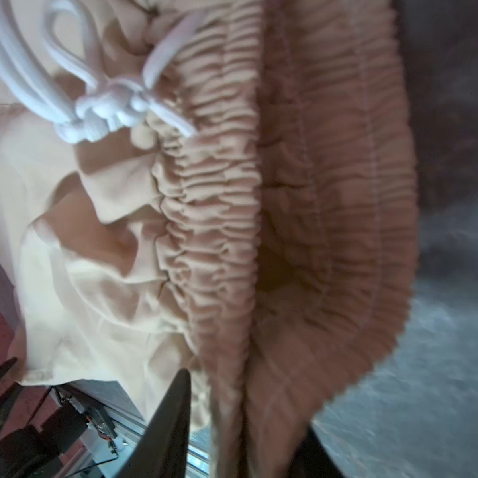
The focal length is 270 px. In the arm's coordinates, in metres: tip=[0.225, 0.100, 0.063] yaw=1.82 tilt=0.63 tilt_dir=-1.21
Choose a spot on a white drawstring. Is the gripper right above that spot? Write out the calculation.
White drawstring: at (34, 83)
Going straight down, the gripper lands at: (283, 297)
Gap right in the picture ≈ -0.067 m
Gap up in the picture ≈ 0.086 m
Picture right, in the arm's axes = (cos(yaw), sin(yaw)) = (cos(1.82), sin(1.82)) = (-0.247, 0.969)
Picture up, in the arm's axes = (-sin(yaw), cos(yaw)) = (-0.969, -0.247)
Move = gap right × picture right + gap up × picture up = -0.067 × (-0.247, 0.969) + 0.086 × (-0.969, -0.247) = (-0.067, -0.086) m
New position = tip + move = (0.225, 0.100) + (-0.067, -0.086) = (0.158, 0.014) m
Distance to move = √((-0.067)² + (-0.086)²) = 0.109 m
Lined up (within 0.02 m)? 0.109 ≥ 0.02, so no
